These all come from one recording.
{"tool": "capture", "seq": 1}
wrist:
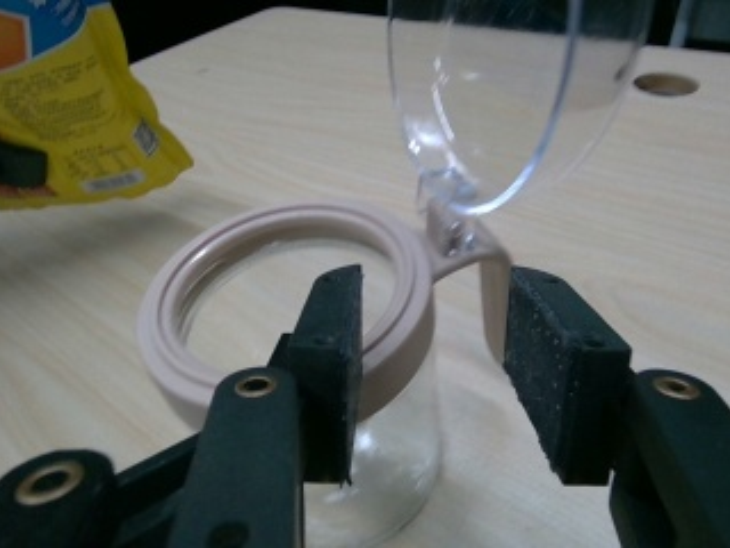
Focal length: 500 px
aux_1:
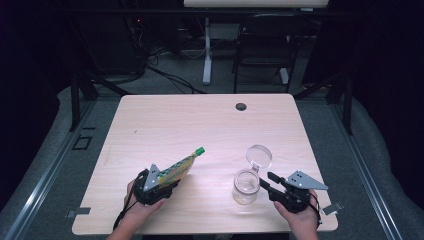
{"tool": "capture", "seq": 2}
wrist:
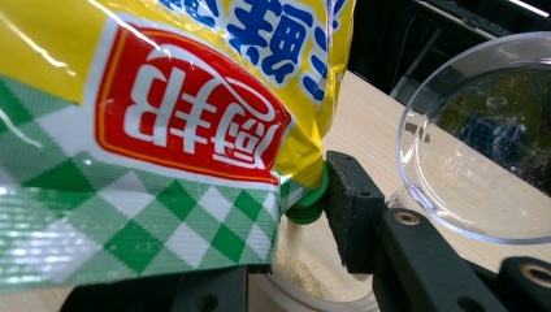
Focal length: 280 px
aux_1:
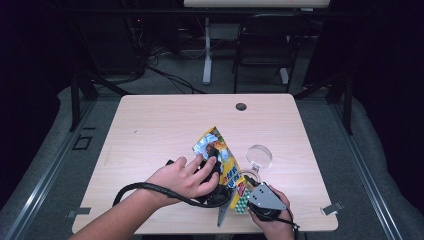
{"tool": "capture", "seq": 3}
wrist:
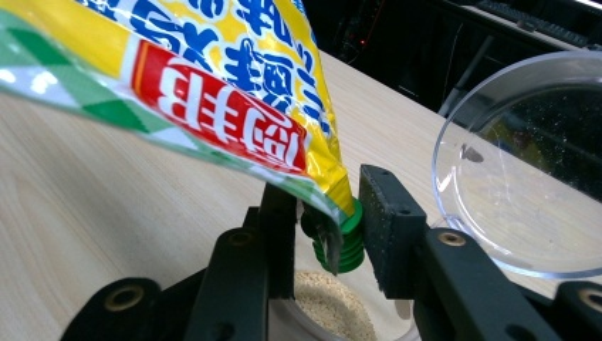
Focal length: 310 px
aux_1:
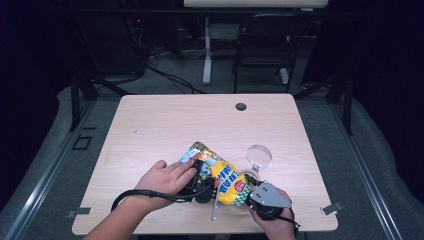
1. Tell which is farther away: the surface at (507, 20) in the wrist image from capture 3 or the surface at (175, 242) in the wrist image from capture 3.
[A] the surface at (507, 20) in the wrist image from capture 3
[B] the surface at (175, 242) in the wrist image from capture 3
[A] the surface at (507, 20) in the wrist image from capture 3
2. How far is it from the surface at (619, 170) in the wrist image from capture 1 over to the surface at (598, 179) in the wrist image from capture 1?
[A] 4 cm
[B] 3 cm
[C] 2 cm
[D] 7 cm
[C] 2 cm
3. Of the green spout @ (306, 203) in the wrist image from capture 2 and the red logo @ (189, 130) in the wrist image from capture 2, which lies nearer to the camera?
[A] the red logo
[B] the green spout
[A] the red logo
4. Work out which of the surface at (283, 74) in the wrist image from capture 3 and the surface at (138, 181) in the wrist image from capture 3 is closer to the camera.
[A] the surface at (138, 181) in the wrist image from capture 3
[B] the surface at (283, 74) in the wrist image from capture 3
[B] the surface at (283, 74) in the wrist image from capture 3
